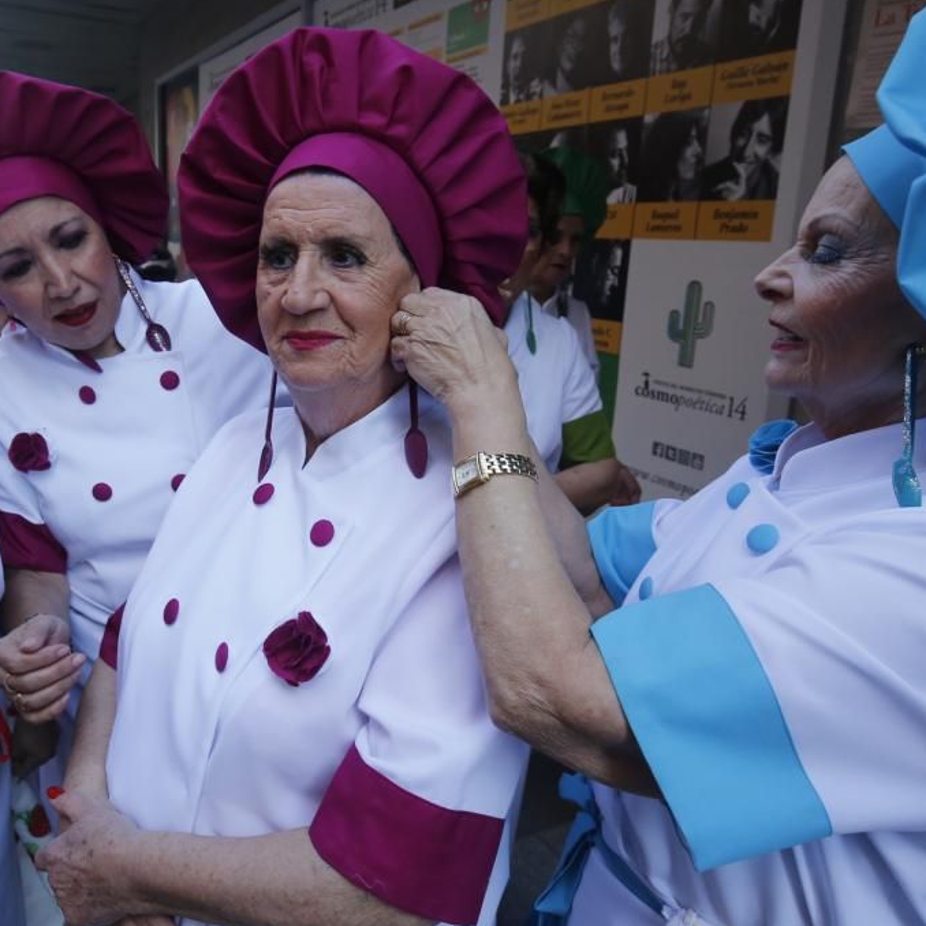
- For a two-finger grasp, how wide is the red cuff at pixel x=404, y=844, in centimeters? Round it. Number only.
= 8
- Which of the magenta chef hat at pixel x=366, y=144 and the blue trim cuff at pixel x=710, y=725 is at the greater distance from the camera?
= magenta chef hat
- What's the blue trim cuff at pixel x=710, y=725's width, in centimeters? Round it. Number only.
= 10
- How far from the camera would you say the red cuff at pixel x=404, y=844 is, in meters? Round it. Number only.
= 0.78
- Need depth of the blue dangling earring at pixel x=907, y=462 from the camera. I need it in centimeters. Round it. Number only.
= 75
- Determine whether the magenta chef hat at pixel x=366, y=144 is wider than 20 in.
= no
